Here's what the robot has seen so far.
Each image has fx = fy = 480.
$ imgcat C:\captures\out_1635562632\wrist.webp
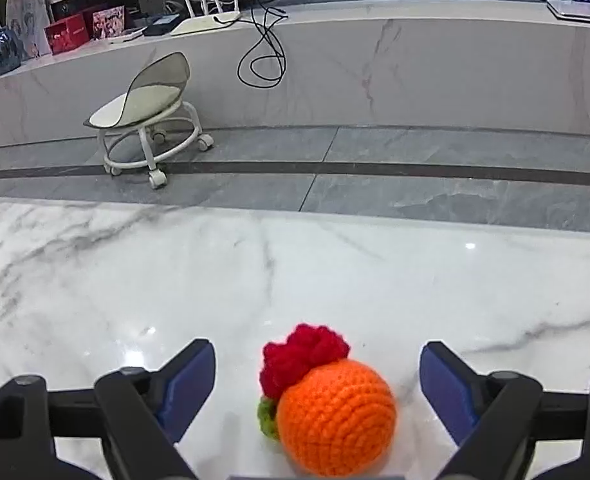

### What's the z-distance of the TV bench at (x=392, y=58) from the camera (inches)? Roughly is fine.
46 inches

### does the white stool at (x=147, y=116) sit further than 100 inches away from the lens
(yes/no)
No

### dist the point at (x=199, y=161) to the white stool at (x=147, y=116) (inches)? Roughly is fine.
8 inches

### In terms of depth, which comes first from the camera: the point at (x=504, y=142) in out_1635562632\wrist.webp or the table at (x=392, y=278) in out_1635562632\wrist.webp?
The table at (x=392, y=278) in out_1635562632\wrist.webp

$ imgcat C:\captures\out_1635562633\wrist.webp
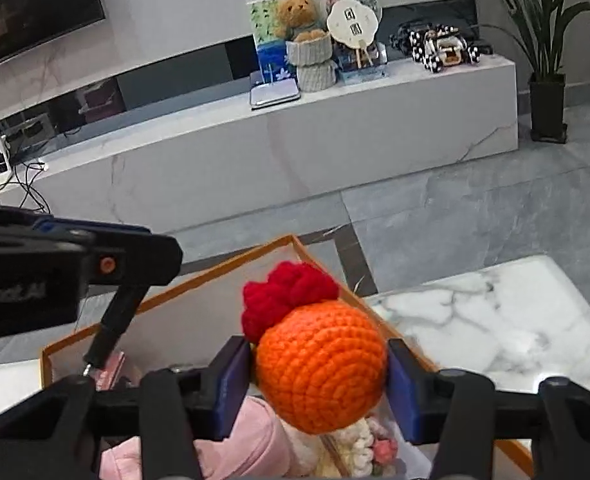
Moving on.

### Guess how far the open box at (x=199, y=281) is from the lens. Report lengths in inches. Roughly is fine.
14 inches

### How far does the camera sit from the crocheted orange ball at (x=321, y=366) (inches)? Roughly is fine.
5 inches

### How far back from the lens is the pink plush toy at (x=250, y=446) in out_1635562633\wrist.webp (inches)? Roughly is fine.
9 inches

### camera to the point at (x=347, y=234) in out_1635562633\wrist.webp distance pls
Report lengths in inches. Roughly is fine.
52 inches

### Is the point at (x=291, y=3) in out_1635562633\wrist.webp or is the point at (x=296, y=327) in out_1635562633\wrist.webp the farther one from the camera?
The point at (x=291, y=3) in out_1635562633\wrist.webp

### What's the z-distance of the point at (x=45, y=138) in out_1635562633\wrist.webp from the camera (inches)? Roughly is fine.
62 inches

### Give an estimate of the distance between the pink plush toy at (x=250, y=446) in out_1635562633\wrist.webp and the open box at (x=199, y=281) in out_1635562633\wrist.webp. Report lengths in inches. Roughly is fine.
6 inches

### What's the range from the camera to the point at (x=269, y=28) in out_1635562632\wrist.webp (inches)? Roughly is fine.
48 inches

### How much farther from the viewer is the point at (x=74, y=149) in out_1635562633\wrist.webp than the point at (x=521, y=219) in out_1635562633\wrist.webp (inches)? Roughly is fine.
14 inches

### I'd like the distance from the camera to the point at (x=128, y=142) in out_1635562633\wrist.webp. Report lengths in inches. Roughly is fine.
57 inches

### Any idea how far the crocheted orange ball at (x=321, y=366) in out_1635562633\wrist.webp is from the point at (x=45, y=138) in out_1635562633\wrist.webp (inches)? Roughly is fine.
69 inches

